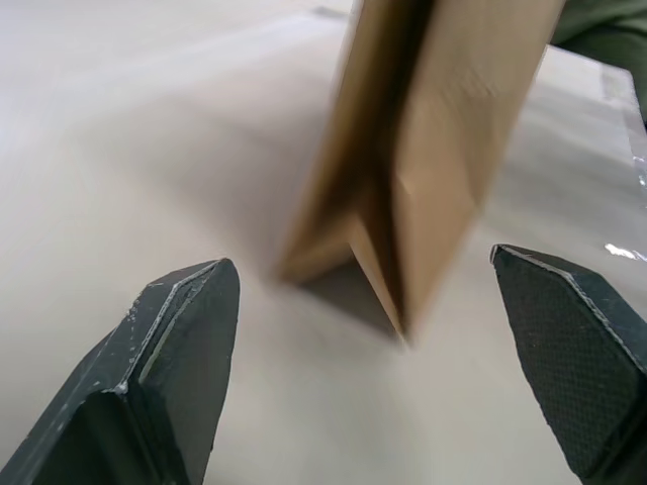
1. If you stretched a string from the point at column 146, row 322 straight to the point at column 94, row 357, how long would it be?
0.9 cm.
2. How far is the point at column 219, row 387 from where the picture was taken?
8.1 cm.
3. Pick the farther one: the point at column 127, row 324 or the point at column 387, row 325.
The point at column 387, row 325.
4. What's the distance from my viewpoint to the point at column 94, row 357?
6.1 cm.
